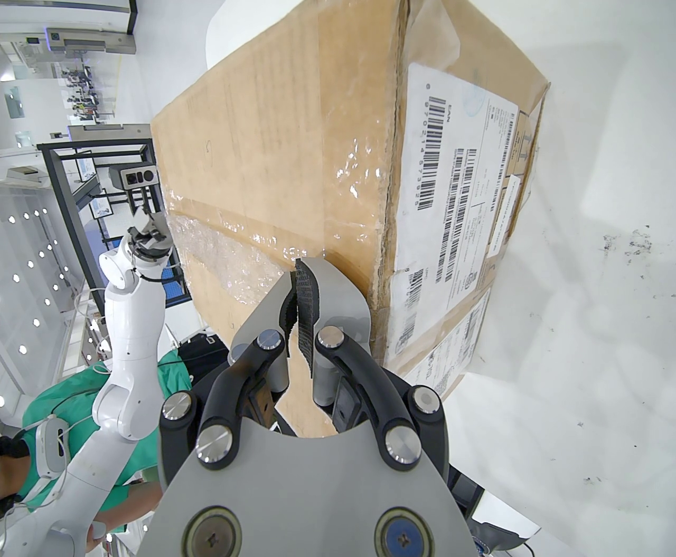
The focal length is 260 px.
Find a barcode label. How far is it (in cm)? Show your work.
Location: (435, 105)
Edges: (426, 208), (436, 97)
Apparent size = √((436 − 426)² + (208 − 97)²) = 111 px
Physical size ≈ 3.1 cm
Depth = focal length × physical size / apparent size = 260 × 3.1 / 111 = 7.3 cm
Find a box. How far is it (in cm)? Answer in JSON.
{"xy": [372, 136], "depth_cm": 6.9}
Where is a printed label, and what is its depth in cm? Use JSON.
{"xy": [458, 132], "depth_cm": 7.9}
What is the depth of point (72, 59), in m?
3.127
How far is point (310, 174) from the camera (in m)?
0.094
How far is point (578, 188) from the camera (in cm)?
14.3
